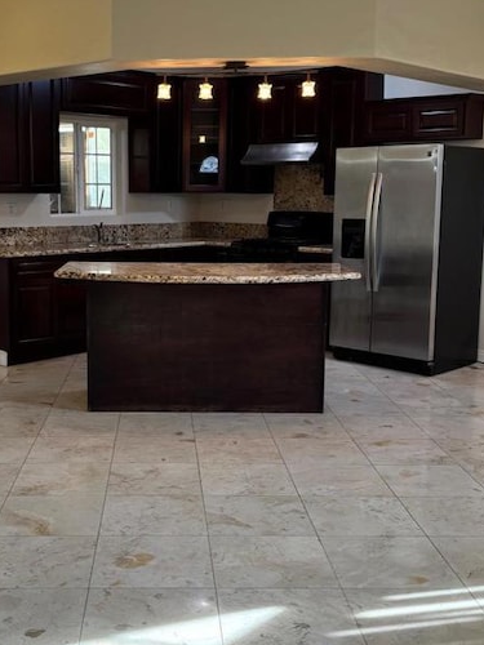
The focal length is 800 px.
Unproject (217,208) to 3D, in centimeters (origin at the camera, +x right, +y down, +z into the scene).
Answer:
(-26, -118, 823)

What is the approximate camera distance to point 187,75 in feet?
24.1

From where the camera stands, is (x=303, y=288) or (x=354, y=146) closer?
(x=303, y=288)

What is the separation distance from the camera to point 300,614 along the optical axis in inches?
107

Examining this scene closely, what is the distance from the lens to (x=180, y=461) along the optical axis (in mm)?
4163

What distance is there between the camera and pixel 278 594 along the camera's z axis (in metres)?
2.84

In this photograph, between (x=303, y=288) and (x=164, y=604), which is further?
(x=303, y=288)

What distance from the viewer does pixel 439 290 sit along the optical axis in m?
6.05

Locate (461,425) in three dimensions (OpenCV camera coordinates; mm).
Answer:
(1326, 623, 4966)

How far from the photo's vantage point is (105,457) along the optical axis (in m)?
4.19

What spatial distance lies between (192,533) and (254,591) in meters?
0.52

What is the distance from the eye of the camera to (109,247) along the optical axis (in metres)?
6.72

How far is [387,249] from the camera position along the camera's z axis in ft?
20.1

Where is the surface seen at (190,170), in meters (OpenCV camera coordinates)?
(-0.49, -1.44, 7.55)

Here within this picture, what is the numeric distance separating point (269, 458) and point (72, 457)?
1038 millimetres

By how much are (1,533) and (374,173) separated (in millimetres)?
4049

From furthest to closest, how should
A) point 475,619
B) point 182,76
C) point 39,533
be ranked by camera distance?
point 182,76 → point 39,533 → point 475,619

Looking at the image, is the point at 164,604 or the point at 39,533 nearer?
the point at 164,604

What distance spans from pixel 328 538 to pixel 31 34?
3.60 metres

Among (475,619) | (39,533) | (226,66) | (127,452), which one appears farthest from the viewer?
(226,66)

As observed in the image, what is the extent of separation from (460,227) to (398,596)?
3878mm

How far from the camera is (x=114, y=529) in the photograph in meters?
3.31

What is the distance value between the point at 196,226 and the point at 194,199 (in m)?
0.28
